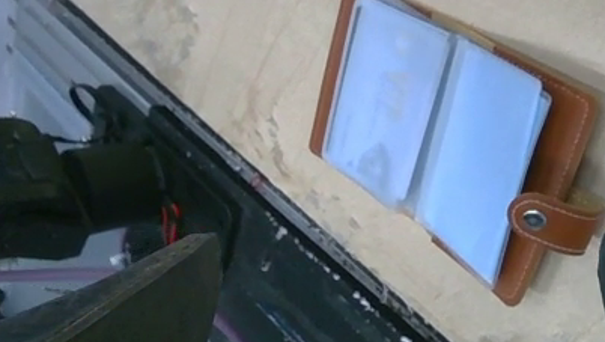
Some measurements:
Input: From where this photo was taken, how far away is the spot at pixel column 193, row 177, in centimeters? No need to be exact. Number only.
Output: 48
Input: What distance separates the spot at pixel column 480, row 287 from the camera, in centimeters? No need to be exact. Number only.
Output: 32
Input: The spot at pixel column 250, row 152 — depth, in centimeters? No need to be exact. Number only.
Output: 44
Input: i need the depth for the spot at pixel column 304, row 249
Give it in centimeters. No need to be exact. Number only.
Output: 41
